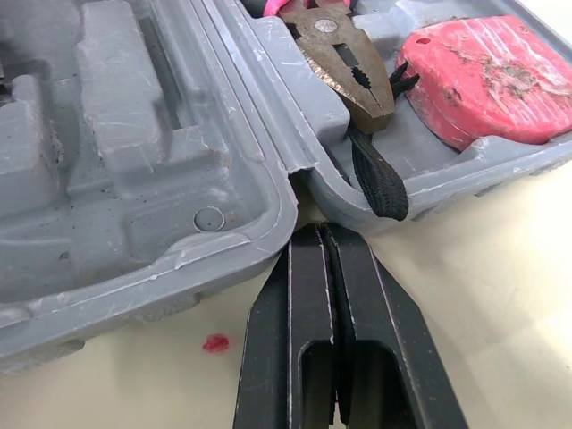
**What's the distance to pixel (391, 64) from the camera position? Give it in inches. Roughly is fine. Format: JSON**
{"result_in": 5}

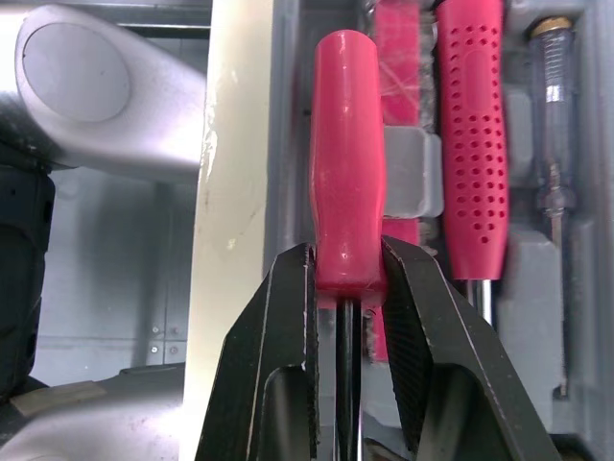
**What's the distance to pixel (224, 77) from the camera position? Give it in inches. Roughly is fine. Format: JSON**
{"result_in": 6}

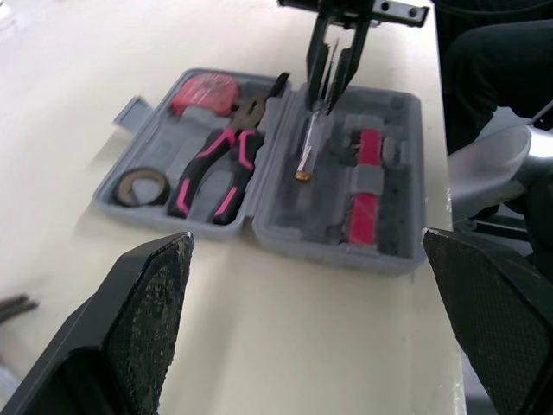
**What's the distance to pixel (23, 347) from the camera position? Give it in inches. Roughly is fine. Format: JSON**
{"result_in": 8}

